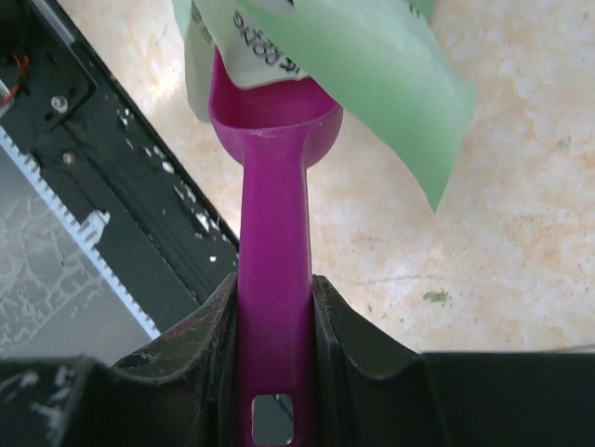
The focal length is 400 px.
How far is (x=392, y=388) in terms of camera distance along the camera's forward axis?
45mm

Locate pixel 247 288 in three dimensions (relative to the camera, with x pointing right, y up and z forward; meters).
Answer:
(-0.015, -0.019, 0.118)

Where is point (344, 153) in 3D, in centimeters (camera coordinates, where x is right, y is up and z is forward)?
(4.0, 6.1, 34.9)

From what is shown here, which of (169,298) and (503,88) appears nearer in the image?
(503,88)

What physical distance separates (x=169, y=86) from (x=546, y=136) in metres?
0.32

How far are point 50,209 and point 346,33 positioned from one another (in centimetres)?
36.0

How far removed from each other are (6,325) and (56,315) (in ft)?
0.21

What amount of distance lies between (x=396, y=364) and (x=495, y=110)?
1.034ft

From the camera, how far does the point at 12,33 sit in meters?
0.35

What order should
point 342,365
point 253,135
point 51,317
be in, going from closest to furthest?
point 342,365, point 253,135, point 51,317

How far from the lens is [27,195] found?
39.5cm

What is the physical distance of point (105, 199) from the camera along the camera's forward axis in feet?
1.26

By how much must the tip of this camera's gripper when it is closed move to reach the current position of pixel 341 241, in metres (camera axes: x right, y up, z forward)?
(0.045, 0.005, 0.212)

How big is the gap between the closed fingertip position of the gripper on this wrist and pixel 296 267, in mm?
30

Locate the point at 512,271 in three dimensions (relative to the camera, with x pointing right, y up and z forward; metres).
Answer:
(0.183, -0.041, 0.342)

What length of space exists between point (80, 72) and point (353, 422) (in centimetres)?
40.7

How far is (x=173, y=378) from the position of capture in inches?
2.00

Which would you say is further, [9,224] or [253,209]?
[9,224]

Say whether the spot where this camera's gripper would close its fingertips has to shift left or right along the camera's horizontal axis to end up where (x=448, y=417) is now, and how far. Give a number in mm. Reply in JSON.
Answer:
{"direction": "right", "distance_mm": 19}

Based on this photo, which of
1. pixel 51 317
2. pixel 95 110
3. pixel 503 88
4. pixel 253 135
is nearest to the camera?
pixel 253 135

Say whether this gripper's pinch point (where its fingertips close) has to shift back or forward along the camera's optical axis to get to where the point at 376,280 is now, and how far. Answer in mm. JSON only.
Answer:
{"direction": "forward", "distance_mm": 212}

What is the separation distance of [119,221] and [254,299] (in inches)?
12.31

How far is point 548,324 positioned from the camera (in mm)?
344

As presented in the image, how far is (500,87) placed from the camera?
12.70 inches

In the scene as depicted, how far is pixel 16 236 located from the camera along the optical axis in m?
0.40

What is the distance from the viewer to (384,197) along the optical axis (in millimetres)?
349

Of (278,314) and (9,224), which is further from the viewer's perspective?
(9,224)
